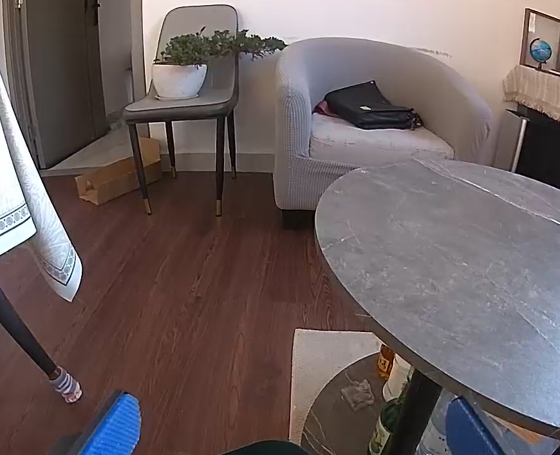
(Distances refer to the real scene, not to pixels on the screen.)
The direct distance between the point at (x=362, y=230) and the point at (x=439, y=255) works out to 3 in.
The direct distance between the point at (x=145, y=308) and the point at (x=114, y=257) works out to 13 in.
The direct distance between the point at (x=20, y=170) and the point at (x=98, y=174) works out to 52 in.
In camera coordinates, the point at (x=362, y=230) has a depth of 14 in.
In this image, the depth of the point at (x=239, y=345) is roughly 36 in.
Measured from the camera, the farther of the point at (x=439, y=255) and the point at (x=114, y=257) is the point at (x=114, y=257).
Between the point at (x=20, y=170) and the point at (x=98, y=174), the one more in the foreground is the point at (x=20, y=170).
